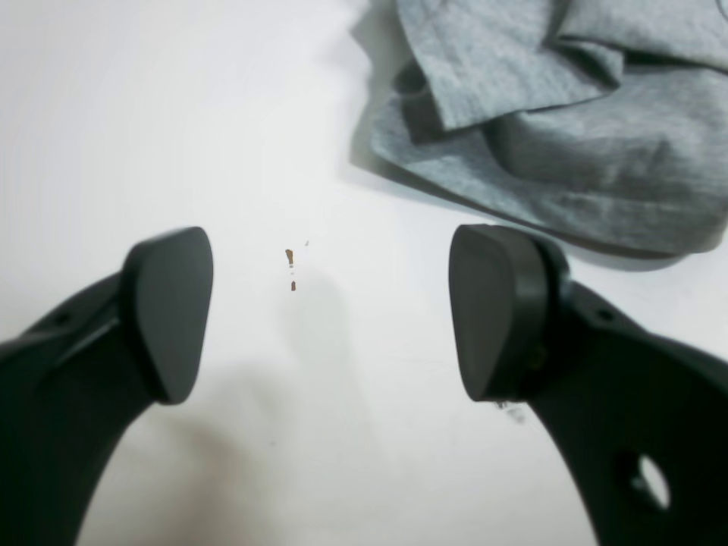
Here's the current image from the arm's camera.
depth from camera for the point at [111, 411]
Round it.
Answer:
7 centimeters
depth from camera for the point at [266, 332]
Round it.
Answer:
21 centimeters
depth from camera for the point at [293, 351]
Round it.
Answer:
21 centimeters
depth from camera for the point at [246, 339]
Round it.
Answer:
22 centimeters
depth from camera for the point at [556, 492]
Round it.
Answer:
17 centimeters
depth from camera for the point at [100, 133]
Round it.
Answer:
29 centimeters
